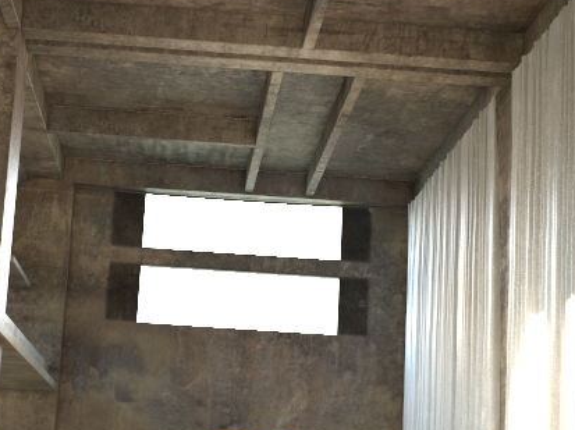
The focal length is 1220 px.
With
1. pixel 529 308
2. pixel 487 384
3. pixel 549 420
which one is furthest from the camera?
pixel 487 384

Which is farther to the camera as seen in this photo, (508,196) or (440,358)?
(440,358)

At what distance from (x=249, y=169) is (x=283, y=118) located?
2.13m

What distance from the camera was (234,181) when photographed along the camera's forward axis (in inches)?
1137

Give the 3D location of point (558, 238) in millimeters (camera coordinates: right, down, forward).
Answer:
(3700, 338, 16941)

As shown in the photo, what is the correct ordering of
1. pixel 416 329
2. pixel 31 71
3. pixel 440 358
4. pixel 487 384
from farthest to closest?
pixel 416 329 > pixel 440 358 > pixel 31 71 > pixel 487 384

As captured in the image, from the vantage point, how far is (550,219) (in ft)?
57.5

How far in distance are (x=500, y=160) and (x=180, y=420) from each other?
34.5 feet

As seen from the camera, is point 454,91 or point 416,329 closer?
point 454,91

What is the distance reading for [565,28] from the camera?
691 inches

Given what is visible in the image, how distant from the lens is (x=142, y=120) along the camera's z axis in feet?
82.4

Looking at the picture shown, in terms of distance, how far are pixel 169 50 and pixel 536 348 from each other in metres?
7.77

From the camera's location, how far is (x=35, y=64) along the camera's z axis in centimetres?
2258

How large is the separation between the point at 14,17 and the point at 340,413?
1298 cm

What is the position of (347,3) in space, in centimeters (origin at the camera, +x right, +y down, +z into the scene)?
(93, -331, 1958)

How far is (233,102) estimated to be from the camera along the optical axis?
24.3 metres

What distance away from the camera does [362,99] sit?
23.9m

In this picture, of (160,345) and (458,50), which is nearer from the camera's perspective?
(458,50)

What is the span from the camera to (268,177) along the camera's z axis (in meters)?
29.0

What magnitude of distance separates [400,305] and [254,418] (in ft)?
14.3

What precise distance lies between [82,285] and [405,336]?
7556mm

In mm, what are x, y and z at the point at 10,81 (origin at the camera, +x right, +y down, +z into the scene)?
(-4400, -2114, 19412)

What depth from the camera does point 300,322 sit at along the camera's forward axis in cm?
5690
